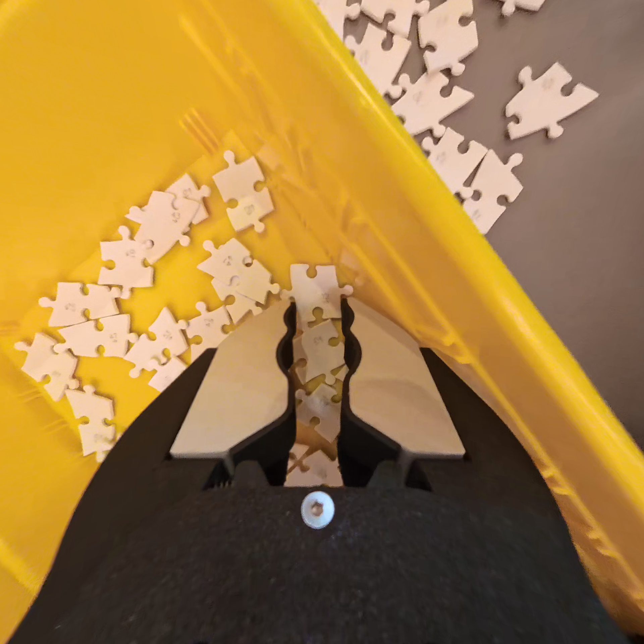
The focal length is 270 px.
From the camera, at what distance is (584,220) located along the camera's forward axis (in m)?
0.14

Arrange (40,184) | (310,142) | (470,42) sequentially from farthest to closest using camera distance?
1. (470,42)
2. (40,184)
3. (310,142)

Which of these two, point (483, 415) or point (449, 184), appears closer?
point (483, 415)

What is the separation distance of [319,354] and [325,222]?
0.230 feet

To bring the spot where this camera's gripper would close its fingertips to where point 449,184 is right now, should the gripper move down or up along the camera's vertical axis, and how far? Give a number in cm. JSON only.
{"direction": "up", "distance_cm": 5.9}

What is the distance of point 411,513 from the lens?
0.159 ft

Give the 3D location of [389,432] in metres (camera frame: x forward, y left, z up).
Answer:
(0.066, -0.017, -0.027)

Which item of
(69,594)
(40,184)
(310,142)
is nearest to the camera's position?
(69,594)

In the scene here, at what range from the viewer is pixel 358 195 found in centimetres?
6.4

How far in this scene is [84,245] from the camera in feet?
0.46

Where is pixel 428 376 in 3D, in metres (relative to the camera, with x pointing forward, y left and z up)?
(0.083, -0.033, -0.017)

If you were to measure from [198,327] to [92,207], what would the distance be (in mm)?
72

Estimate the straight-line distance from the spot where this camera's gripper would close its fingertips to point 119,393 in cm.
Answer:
12.7

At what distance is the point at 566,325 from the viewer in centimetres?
14.4

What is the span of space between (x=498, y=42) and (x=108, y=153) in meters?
0.18

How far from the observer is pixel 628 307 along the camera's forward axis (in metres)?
0.14

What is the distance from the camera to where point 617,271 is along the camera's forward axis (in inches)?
5.48

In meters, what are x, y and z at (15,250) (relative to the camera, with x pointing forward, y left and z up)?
(0.120, 0.135, 0.032)

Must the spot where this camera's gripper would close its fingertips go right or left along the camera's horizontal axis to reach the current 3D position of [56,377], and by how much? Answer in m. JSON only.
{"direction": "left", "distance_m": 0.151}

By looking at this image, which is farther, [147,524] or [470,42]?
[470,42]

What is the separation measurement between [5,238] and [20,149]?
0.144ft

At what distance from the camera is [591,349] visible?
0.14 metres

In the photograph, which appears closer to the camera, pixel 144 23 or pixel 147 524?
pixel 147 524

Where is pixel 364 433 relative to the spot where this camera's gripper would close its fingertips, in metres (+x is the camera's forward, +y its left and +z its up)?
(-0.075, -0.012, -0.038)

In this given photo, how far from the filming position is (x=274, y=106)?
71 millimetres

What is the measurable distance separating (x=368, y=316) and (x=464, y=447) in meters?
0.06
